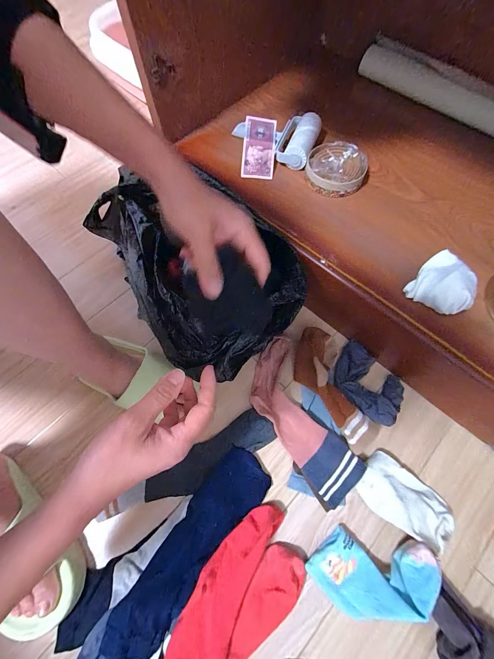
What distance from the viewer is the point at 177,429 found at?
0.25m

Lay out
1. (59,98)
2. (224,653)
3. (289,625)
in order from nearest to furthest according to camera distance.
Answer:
1. (59,98)
2. (224,653)
3. (289,625)

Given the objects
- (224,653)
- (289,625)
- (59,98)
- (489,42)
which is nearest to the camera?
(59,98)

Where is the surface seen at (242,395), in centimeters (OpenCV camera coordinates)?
(-0.8, 11.5, 47.6)

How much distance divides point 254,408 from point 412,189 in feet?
1.55

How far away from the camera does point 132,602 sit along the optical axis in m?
0.35

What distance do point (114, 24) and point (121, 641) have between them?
1.32 metres

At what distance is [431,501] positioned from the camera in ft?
1.34

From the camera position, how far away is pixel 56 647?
35.9cm

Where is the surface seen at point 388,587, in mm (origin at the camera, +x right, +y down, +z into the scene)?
(186, 339, 357)

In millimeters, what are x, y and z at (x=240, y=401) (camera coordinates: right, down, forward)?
(-12, 125, 472)

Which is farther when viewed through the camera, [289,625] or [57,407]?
[57,407]

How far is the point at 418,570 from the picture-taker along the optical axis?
0.35m

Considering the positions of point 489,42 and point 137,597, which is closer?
point 137,597

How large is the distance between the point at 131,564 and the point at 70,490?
28.4 centimetres

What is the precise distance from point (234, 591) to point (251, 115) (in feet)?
2.51

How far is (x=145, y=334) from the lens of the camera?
1.735ft

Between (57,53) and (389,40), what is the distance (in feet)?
2.09

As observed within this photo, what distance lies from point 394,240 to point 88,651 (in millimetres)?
699

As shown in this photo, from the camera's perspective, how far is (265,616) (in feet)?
1.19

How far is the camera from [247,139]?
497mm

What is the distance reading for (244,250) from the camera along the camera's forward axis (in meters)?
0.26
